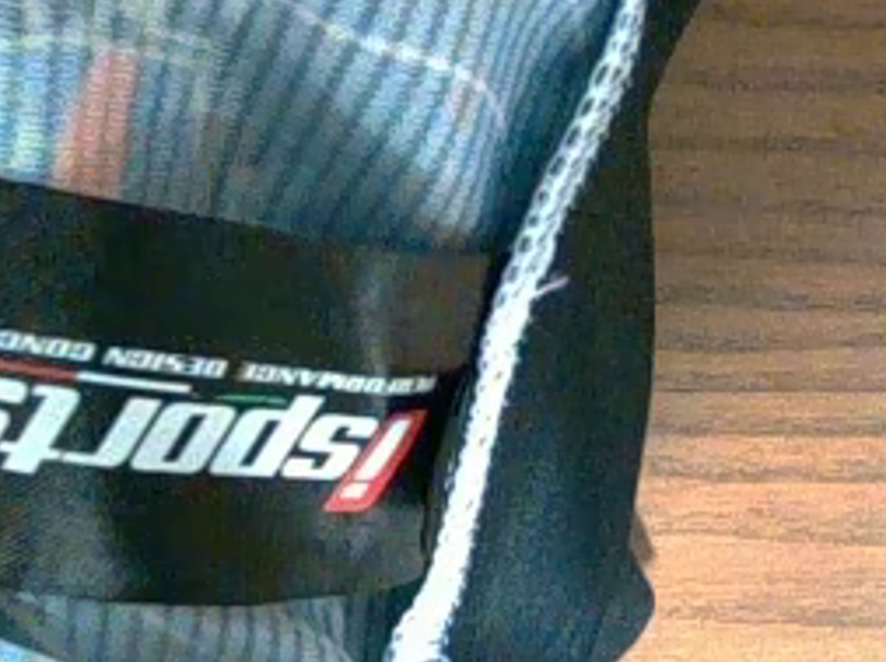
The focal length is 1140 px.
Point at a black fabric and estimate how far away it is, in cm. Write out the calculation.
Pixel: (117, 394)
Endpoints: (79, 596), (135, 207)
Size in pixels = sqrt((135 - 79)**2 + (596 - 207)**2) = 393 px
True size ~ 2.8 cm
Distance from the camera = focal length * true size / size in pixels = 1140 * 2.8 / 393 = 8.1 cm
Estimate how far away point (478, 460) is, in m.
0.096
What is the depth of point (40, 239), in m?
0.070
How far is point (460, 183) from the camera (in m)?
0.086
